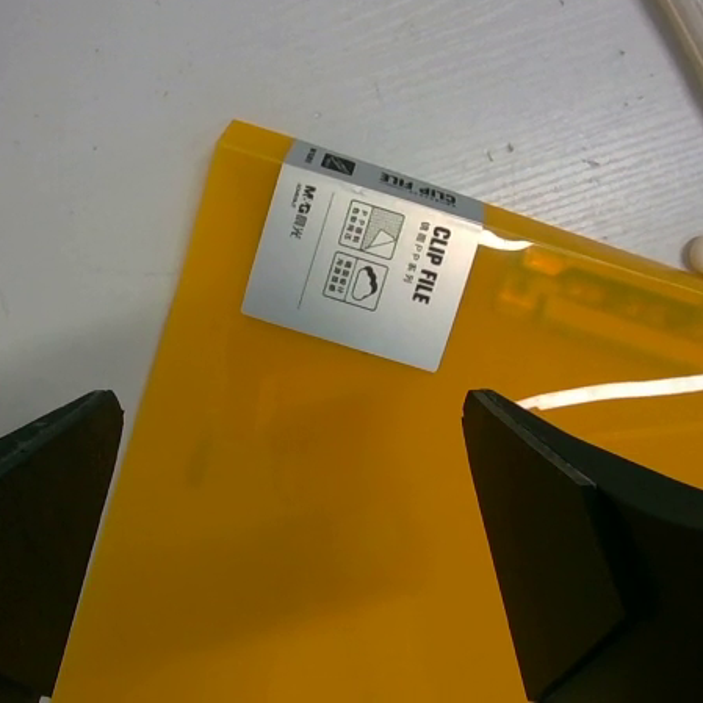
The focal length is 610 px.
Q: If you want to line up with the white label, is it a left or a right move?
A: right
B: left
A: A
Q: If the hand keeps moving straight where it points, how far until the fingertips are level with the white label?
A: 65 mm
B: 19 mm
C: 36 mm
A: A
